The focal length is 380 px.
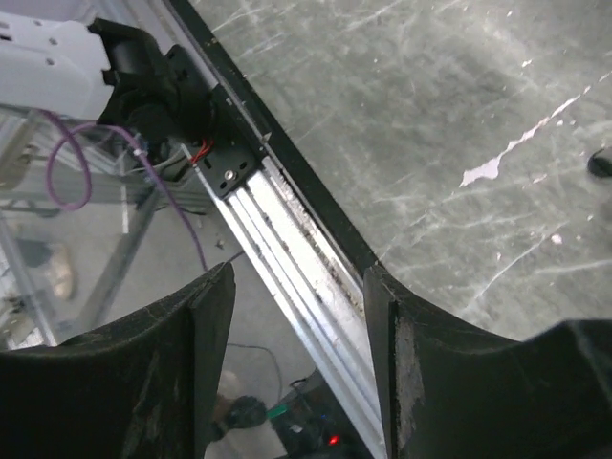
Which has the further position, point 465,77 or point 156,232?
point 156,232

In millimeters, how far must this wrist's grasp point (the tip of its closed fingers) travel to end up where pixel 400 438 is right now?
71

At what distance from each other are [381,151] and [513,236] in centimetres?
14.4

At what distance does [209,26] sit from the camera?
0.459 m

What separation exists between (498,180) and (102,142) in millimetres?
1018

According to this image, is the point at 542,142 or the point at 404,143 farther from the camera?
the point at 404,143

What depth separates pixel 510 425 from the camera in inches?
1.95

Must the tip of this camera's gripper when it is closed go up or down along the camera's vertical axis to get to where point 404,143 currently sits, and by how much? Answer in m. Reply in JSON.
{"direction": "up", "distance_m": 0.097}

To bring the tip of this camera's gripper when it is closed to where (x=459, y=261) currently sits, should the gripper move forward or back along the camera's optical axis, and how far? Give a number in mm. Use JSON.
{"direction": "forward", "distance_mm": 194}

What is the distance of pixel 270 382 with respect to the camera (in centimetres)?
124.8

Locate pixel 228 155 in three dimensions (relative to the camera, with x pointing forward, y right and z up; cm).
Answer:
(43.6, -9.9, 8.3)

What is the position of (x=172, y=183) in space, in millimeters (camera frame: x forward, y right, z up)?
(1196, -448, 139)

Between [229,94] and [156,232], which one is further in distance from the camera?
[156,232]

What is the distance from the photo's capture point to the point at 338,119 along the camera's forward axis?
1.281ft

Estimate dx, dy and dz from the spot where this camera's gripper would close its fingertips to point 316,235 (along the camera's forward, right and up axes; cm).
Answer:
(25.1, 0.7, 0.7)

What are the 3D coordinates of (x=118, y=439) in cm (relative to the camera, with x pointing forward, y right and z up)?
(6.5, -3.4, -3.7)

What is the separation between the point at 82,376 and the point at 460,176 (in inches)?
13.47

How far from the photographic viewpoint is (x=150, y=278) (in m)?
1.520

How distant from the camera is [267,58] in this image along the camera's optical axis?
0.425 meters

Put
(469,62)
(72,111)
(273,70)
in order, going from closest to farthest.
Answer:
(72,111)
(469,62)
(273,70)

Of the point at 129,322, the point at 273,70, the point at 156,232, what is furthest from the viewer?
the point at 156,232

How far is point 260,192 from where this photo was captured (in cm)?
42.9

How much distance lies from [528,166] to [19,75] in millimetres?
404

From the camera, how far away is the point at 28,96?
0.283 metres

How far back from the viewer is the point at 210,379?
0.377 feet

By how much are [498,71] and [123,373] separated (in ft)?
1.207

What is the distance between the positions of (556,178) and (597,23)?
12.6cm
